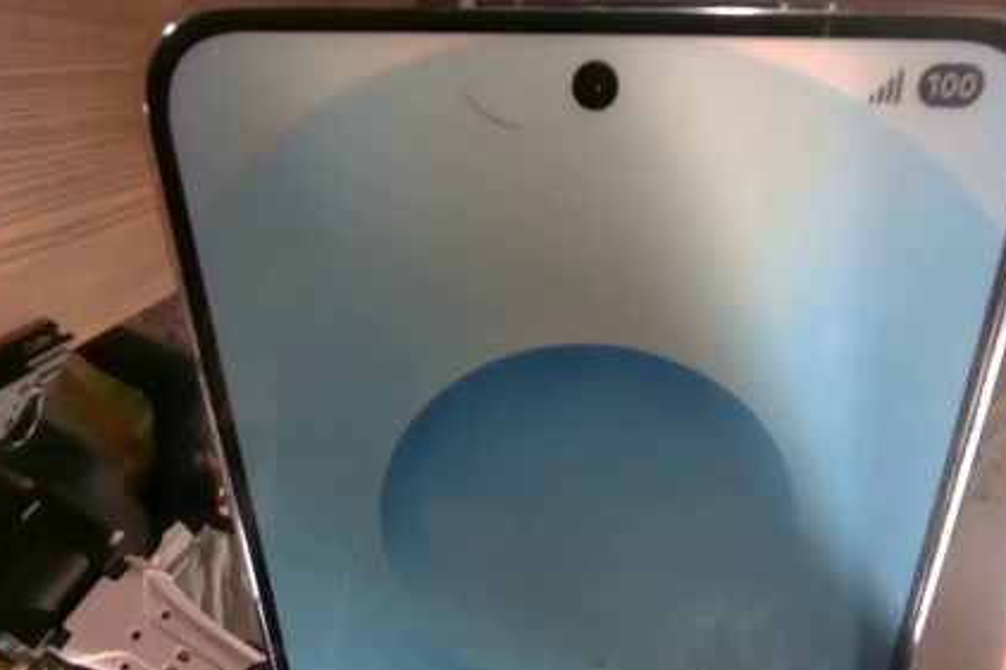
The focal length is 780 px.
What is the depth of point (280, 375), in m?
0.07
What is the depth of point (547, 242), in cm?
6.4
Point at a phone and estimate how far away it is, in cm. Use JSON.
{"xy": [599, 251], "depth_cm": 6.4}
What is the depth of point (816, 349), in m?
0.07
